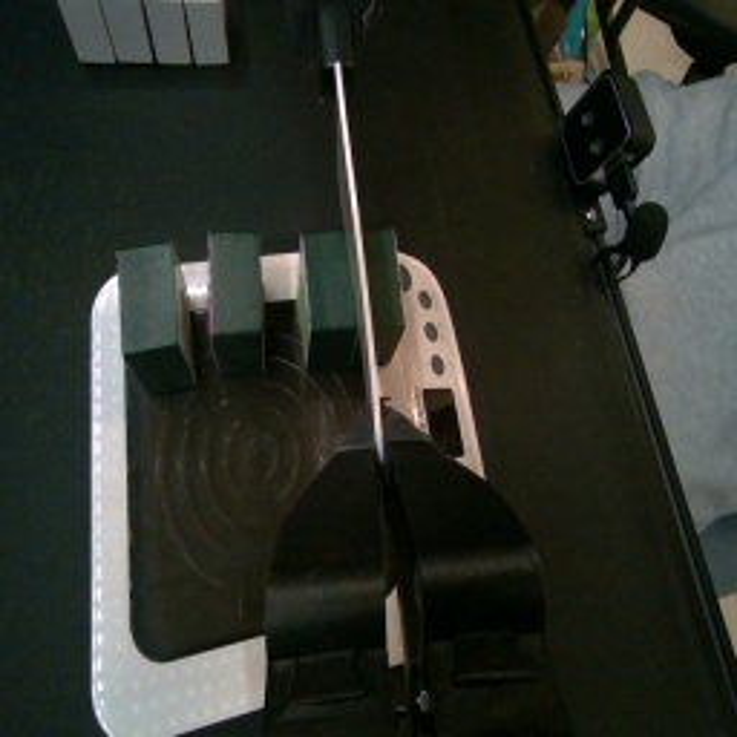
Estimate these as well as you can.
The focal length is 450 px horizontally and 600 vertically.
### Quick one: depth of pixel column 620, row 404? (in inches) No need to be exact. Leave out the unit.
11

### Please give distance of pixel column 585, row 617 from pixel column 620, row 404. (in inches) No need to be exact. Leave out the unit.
4

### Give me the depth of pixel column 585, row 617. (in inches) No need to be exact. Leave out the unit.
10

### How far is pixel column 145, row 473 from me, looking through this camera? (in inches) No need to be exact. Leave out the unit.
8

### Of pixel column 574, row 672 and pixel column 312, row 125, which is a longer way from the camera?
pixel column 312, row 125

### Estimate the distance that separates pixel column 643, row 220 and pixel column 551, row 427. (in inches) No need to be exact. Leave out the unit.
5

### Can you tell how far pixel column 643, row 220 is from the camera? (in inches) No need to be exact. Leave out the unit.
11

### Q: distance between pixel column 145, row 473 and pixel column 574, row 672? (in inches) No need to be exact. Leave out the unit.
9

